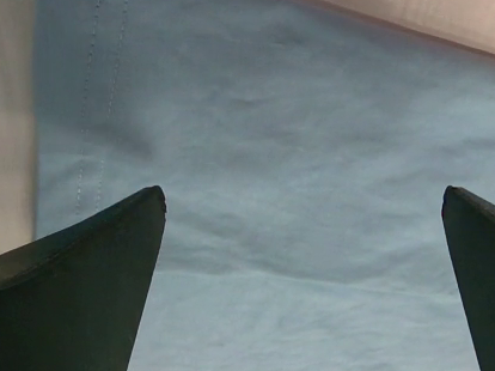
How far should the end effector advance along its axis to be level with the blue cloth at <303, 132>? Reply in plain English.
Measured along the approach axis, the fingertips are short of the blue cloth at <303, 132> by 3.1 cm.
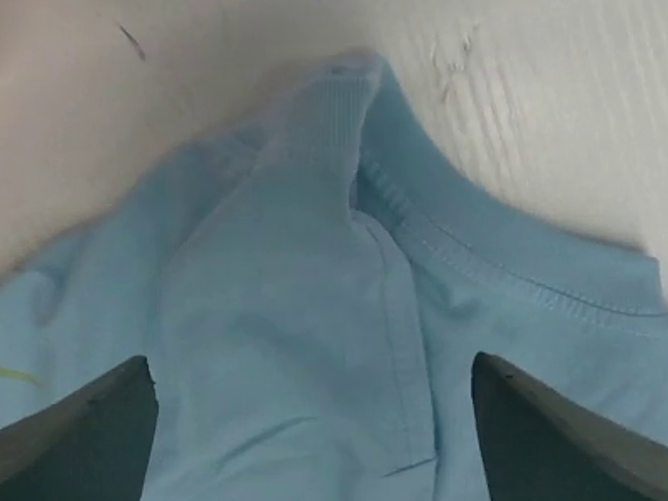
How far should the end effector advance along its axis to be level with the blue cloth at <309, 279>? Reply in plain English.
Measured along the approach axis, the fingertips are short of the blue cloth at <309, 279> by 7.0 cm.
